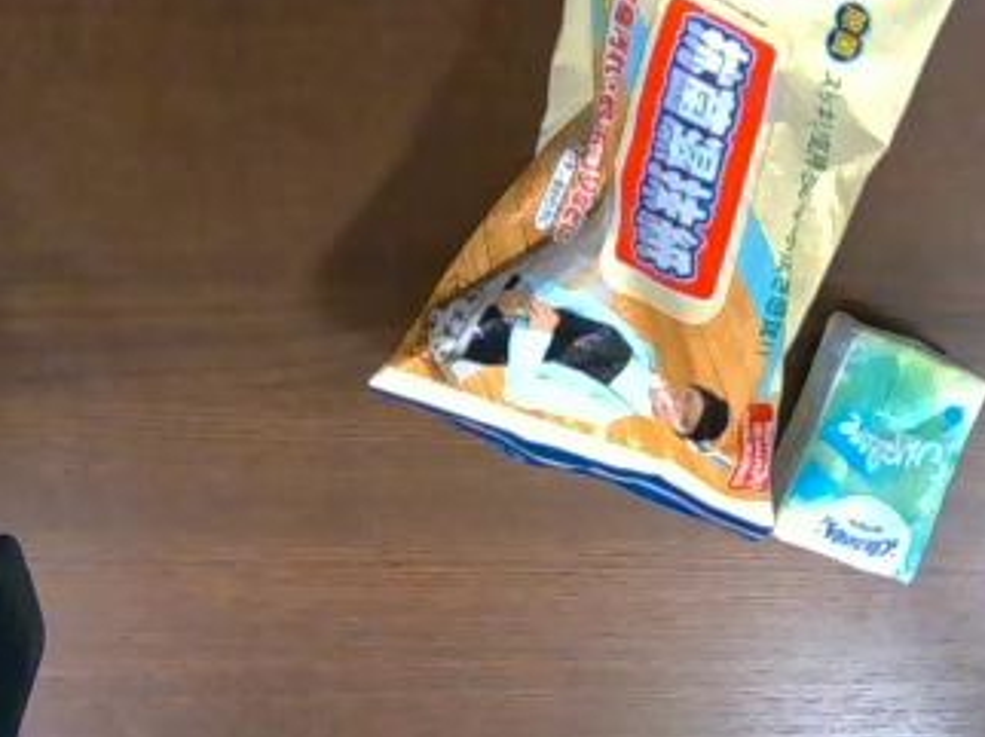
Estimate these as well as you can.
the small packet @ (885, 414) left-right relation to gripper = right
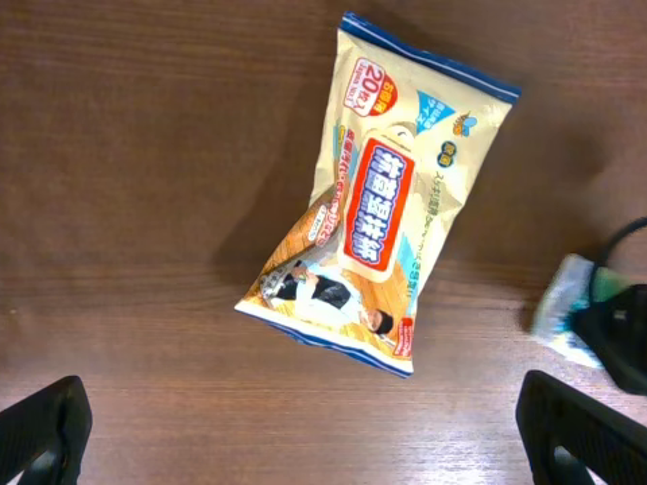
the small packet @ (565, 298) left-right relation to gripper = right
